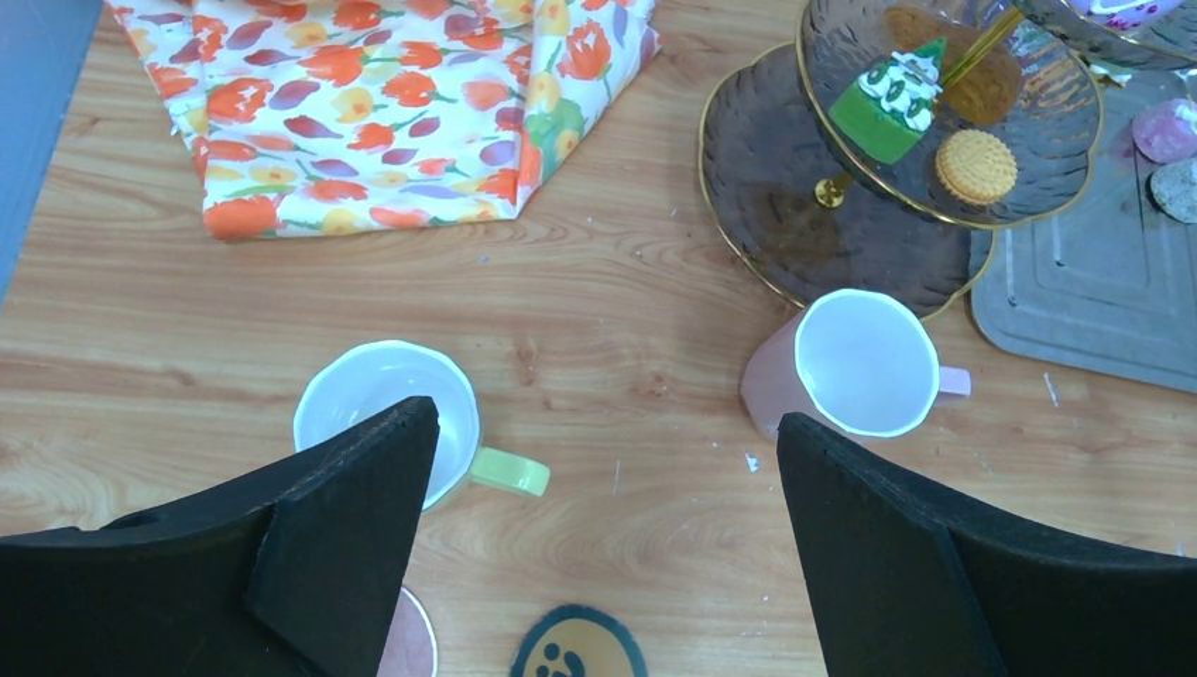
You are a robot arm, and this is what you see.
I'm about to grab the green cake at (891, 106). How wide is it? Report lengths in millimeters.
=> Roughly 43 millimeters.
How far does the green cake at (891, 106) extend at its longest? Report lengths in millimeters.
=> Roughly 76 millimeters.
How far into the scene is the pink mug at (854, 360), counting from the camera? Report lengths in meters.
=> Roughly 0.364 meters.
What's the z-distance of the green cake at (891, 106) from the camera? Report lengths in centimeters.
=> Roughly 32.4 centimeters.
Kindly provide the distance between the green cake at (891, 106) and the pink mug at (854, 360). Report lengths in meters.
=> Roughly 0.143 meters.
